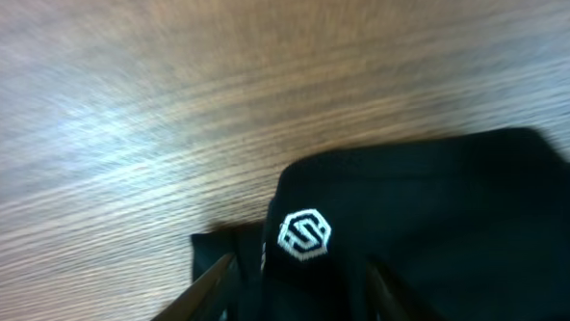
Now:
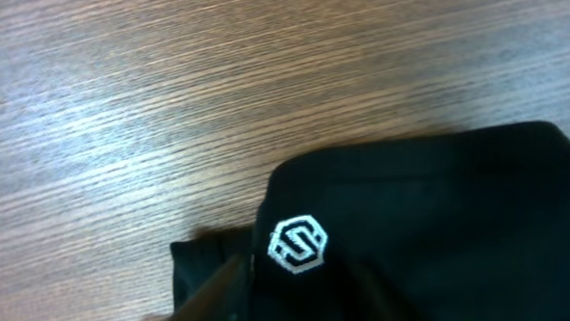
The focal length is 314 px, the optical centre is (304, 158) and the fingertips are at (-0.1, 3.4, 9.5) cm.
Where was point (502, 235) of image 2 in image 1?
[497, 232]
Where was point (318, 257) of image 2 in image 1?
[322, 246]
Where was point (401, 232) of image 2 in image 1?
[401, 228]
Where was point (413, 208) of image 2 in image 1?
[412, 206]
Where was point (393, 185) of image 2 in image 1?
[393, 185]
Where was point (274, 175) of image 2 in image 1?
[284, 175]
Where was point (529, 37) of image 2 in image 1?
[522, 48]
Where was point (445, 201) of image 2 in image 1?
[442, 200]
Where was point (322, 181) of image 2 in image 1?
[327, 181]
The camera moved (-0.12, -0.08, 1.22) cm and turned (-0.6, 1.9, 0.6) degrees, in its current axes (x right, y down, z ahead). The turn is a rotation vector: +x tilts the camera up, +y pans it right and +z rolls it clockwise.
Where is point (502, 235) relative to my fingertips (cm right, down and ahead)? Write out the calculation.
Same point in image 1: (497, 232)
Lens distortion: small
Without the rotation = (497, 232) rotated by (0.6, -1.9, -0.6) degrees = (483, 225)
Shift in x = 483 − 502 = -19 px
Pixels from centre = 483 − 304 = 179 px
Depth = (focal length × move right − pixels from centre × move ahead) ÷ shift = (314 × (-0.12) − 179 × 1.22) ÷ (-19) = (-37.68 − 218.38) ÷ (-19) = -256.06 ÷ (-19) = 13.5 cm
Right of the camera = (x − centre x) × depth ÷ focal length = (502 − 304) × 13.5 ÷ 314 = 8.5 cm
Down from the camera = (y − centre y) × depth ÷ focal length = (235 − 158) × 13.5 ÷ 314 = 3.3 cm
From the fingertips = (right, down, depth) − fingertips = (8.5, 3.3, 13.5) − (-0.1, 3.4, 9.5) = (8.6, -0.1, 4.0) cm
Is that point where the fingertips would close? no
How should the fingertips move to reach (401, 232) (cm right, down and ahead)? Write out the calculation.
Same point in image 1: (401, 228)
Lens distortion: small
Without the rotation = (401, 228) rotated by (0.6, -1.9, -0.6) degrees = (390, 223)
Shift in x = 390 − 401 = -11 px
Pixels from centre = 390 − 304 = 86 px
Depth = (focal length × move right − pixels from centre × move ahead) ÷ shift = (314 × (-0.12) − 86 × 1.22) ÷ (-11) = (-37.68 − 104.92) ÷ (-11) = -142.6 ÷ (-11) = 13.0 cm
Right of the camera = (x − centre x) × depth ÷ focal length = (401 − 304) × 13.0 ÷ 314 = 4.0 cm
Down from the camera = (y − centre y) × depth ÷ focal length = (232 − 158) × 13.0 ÷ 314 = 3.1 cm
From the fingertips = (right, down, depth) − fingertips = (4.0, 3.1, 13.0) − (-0.1, 3.4, 9.5) = (4.1, -0.3, 3.5) cm
Is that point where the fingertips would close? no
